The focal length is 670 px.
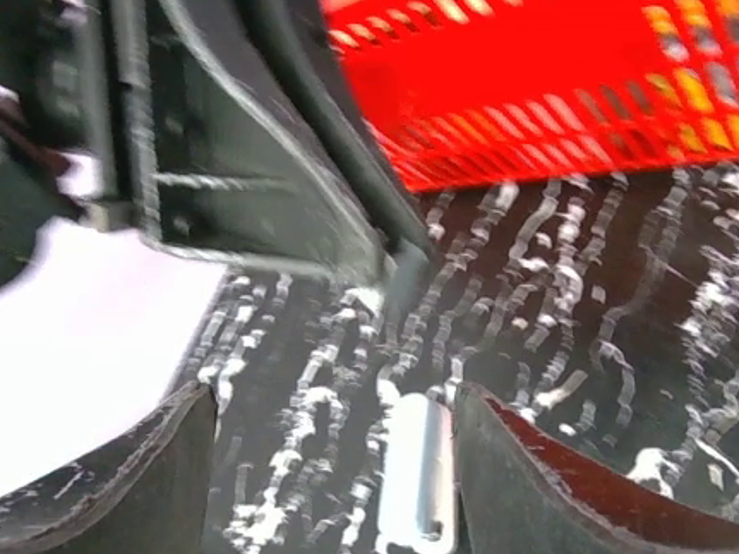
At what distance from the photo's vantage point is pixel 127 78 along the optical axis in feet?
0.667

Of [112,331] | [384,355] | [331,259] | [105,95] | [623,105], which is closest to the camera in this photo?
[331,259]

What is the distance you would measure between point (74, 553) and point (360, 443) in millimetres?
479

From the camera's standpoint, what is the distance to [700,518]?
7.7 cm

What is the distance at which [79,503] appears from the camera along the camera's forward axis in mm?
80

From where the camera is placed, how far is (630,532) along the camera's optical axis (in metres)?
0.068

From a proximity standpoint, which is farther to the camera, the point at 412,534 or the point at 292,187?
the point at 412,534

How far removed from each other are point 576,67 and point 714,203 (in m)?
0.135

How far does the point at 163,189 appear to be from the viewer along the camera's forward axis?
20.2 centimetres

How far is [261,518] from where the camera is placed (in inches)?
22.31

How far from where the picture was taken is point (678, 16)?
1.074 ft

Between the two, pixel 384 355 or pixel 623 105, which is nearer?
pixel 623 105

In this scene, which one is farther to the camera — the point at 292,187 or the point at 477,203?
the point at 477,203

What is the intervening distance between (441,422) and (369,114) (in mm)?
230

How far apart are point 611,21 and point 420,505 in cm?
29.7

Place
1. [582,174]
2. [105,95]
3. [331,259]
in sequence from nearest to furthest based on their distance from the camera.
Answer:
1. [331,259]
2. [105,95]
3. [582,174]

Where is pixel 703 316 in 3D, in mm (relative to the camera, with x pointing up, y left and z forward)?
(-24, -200, 406)

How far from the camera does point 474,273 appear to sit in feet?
1.774

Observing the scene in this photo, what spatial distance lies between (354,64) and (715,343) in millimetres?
280

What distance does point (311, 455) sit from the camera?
0.563m

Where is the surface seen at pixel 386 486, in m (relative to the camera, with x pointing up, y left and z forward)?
(-0.139, -0.011, 0.439)

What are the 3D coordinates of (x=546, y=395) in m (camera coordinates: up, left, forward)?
(-0.079, -0.118, 0.449)

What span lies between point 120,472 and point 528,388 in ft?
1.311
